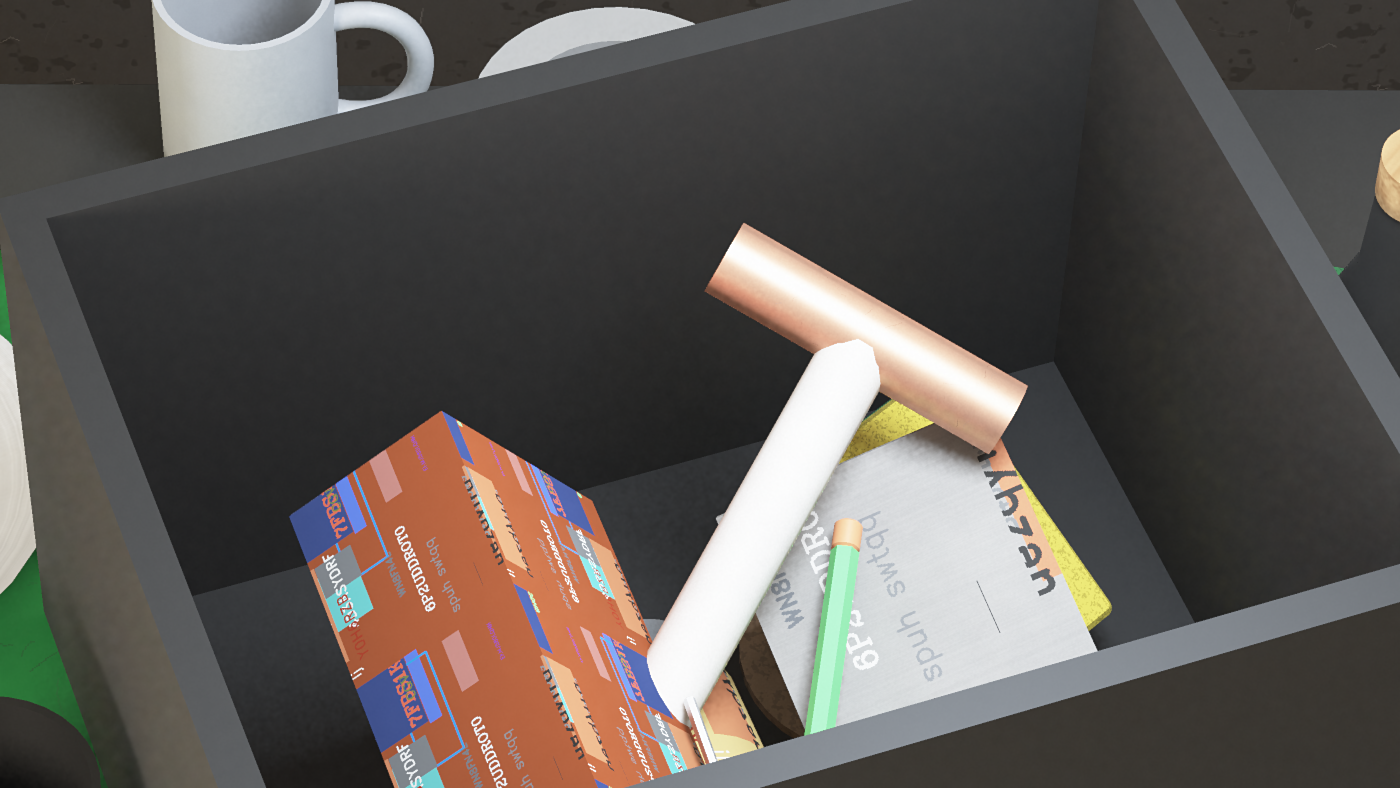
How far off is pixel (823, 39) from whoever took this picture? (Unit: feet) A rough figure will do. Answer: 6 feet.
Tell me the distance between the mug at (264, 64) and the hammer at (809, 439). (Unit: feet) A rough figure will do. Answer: 1 foot.
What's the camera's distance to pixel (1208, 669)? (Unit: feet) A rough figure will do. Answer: 5 feet.
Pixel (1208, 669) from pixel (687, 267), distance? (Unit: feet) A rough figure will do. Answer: 1 foot.
